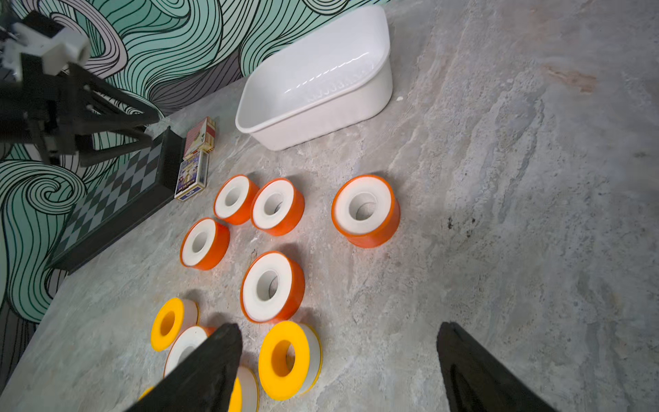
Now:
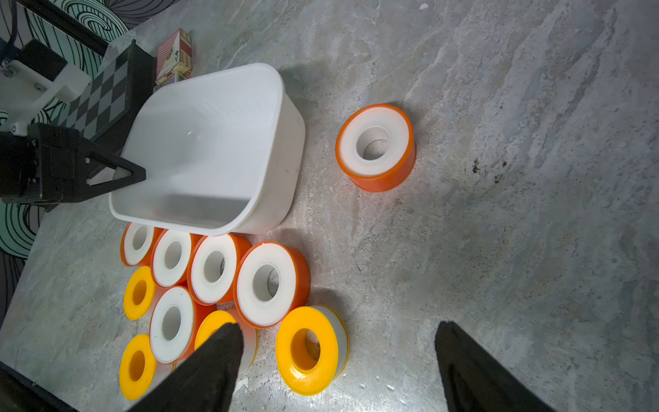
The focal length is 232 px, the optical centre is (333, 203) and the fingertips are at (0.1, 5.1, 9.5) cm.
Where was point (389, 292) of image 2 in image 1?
[383, 342]
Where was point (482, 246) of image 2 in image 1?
[462, 294]
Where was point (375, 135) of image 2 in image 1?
[364, 199]
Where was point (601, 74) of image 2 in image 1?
[540, 147]
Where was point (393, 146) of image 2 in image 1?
[379, 208]
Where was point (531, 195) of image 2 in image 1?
[498, 247]
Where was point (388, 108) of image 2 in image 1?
[373, 178]
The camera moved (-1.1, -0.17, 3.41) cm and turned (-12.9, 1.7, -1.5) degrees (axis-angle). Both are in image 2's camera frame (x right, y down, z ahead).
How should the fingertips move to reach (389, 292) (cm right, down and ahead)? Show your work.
Same point in image 1: (383, 342)
Lens distortion: small
Without the rotation = (383, 342) rotated by (12.9, -1.7, 1.5) degrees = (369, 279)
Parallax in x = 369 - 389 = -20 px
Pixels from centre = 369 - 333 = 36 px
Depth = (focal length * move right - pixels from centre * move ahead) / parallax = (232 * (-1.1) - 36 * 3.41) / (-20) = (-255.2 - 122.76) / (-20) = -377.96 / (-20) = 18.9 cm
Right of the camera ≈ 4.6 cm
Down from the camera ≈ 6.7 cm
Offset = (right, down, depth) - fingertips = (4.6, 6.7, 18.9) - (0.1, 5.1, 9.5) = (4.5, 1.6, 9.4) cm
Would the fingertips close on that exact spot? no
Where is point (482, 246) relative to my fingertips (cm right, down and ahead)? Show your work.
Same point in image 1: (462, 294)
Lens distortion: small
Without the rotation = (462, 294) rotated by (12.9, -1.7, 1.5) degrees = (444, 240)
Parallax in x = 444 - 482 = -38 px
Pixels from centre = 444 - 333 = 111 px
Depth = (focal length * move right - pixels from centre * move ahead) / parallax = (232 * (-1.1) - 111 * 3.41) / (-38) = (-255.2 - 378.51) / (-38) = -633.71 / (-38) = 16.7 cm
Right of the camera ≈ 10.7 cm
Down from the camera ≈ 2.9 cm
Offset = (right, down, depth) - fingertips = (10.7, 2.9, 16.7) - (0.1, 5.1, 9.5) = (10.6, -2.2, 7.2) cm
Would the fingertips close on that exact spot? no
